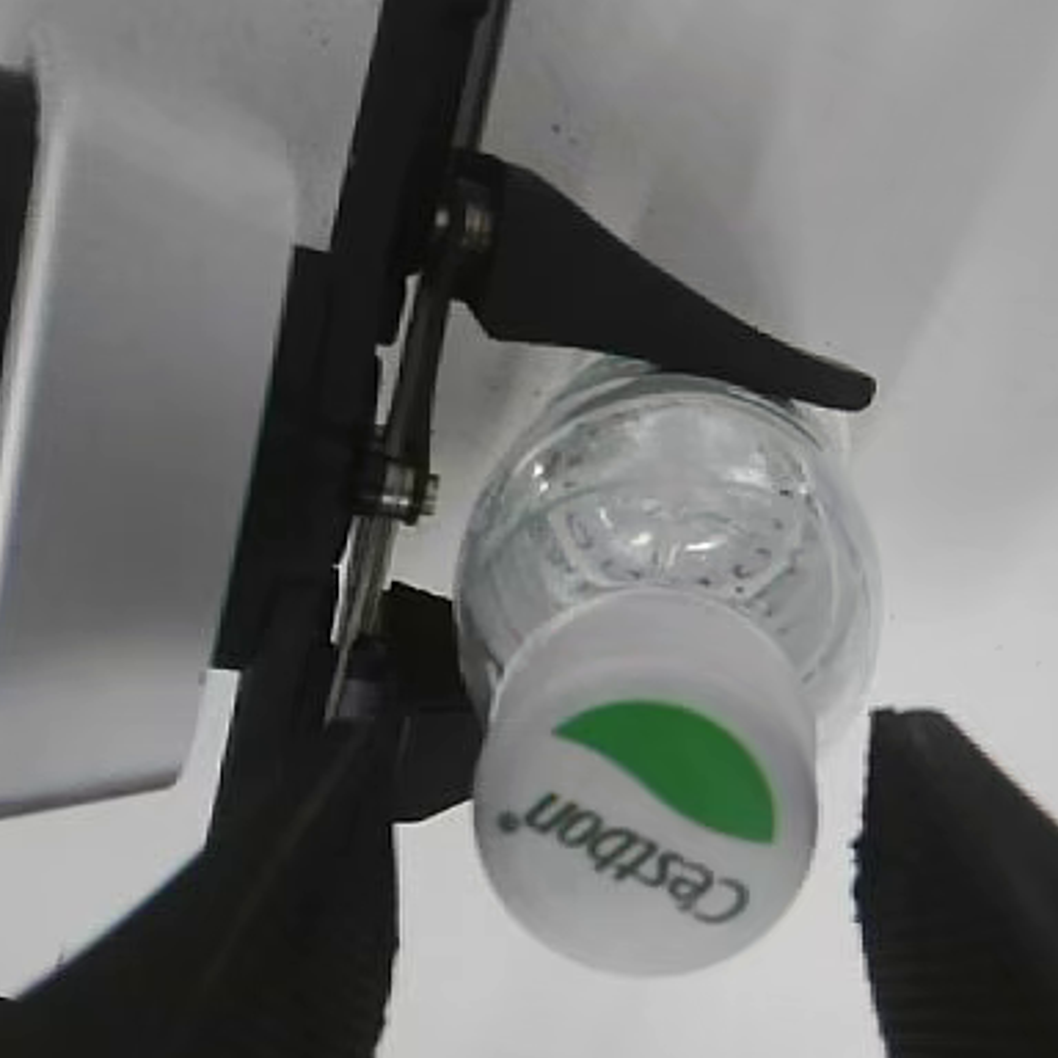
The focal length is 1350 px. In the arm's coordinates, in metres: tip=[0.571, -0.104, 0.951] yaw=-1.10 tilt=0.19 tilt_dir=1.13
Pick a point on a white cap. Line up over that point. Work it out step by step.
White cap: at (648, 761)
Where the gripper would land: (633, 818)
Offset right in the image: about 0.001 m
Offset up in the image: about 0.007 m
Image right, in the arm's axes = (cos(yaw), sin(yaw)) = (cos(-1.10), sin(-1.10)) = (0.454, -0.891)
Image up, in the arm's axes = (-sin(yaw), cos(yaw)) = (0.891, 0.454)
Move = offset right * image right + offset up * image up = 0.001 * (0.454, -0.891) + 0.007 * (0.891, 0.454) = (0.007, 0.002) m
Goal = tip + move = (0.571, -0.104) + (0.007, 0.002) = (0.578, -0.102) m
Distance to move = sqrt(0.007^2 + 0.002^2) = 0.007 m
Lined up before the move (within 0.02 m)? 0.007 < 0.02, so yes
